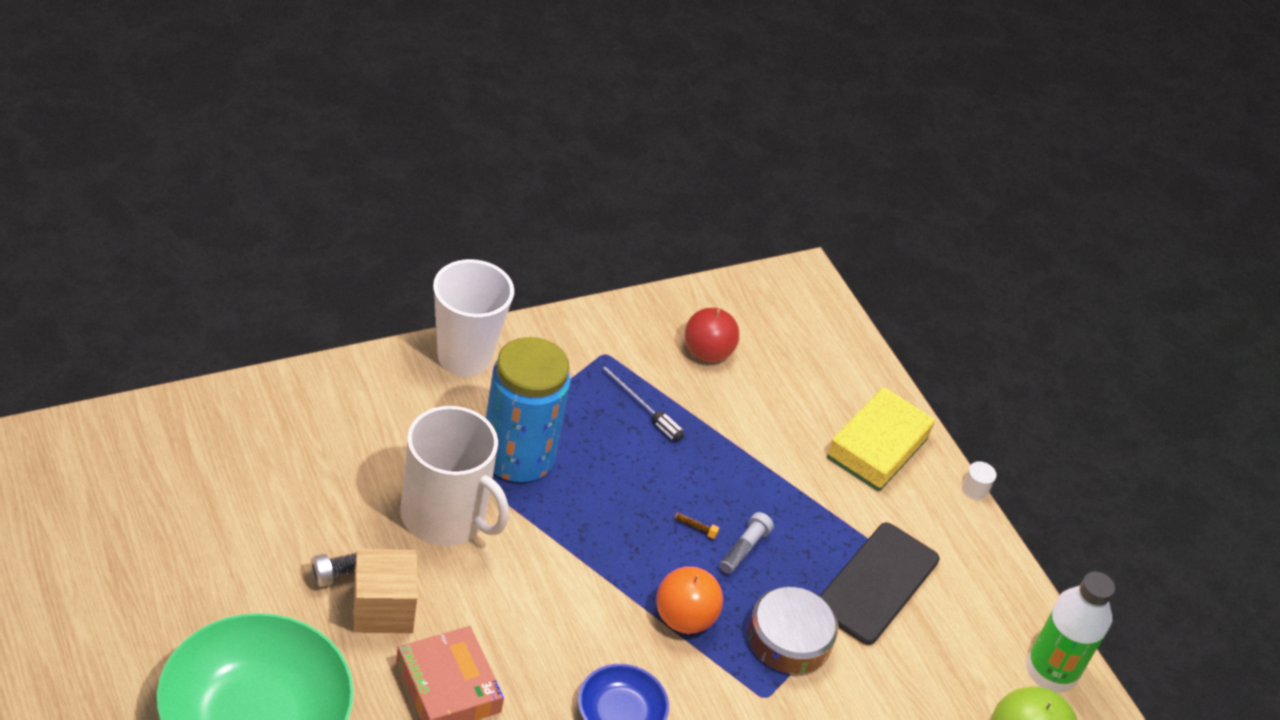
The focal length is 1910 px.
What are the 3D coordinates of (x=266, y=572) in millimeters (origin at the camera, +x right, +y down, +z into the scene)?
(-359, 204, 1834)

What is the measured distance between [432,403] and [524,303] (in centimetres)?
127.1

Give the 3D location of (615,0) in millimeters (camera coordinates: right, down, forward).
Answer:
(-50, -737, 3914)

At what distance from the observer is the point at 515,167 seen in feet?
11.526

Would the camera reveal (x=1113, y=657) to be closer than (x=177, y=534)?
No

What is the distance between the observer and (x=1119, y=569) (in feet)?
10.096

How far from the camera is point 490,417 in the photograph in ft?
6.274

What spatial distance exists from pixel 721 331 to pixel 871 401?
17.9cm

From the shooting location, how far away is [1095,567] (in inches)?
120.95

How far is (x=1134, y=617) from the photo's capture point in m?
3.014

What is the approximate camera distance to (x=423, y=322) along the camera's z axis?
320.9 cm

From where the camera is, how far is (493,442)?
6.075 ft

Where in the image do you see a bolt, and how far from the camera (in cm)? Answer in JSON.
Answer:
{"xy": [331, 567], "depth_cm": 182.1}

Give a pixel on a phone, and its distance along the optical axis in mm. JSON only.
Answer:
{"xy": [879, 582], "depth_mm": 1933}

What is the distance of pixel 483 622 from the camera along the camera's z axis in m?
1.834

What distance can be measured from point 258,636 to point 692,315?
0.617 m

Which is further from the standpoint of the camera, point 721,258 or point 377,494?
point 721,258

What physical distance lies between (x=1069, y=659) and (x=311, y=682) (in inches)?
28.42

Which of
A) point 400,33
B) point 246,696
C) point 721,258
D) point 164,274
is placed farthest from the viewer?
point 400,33
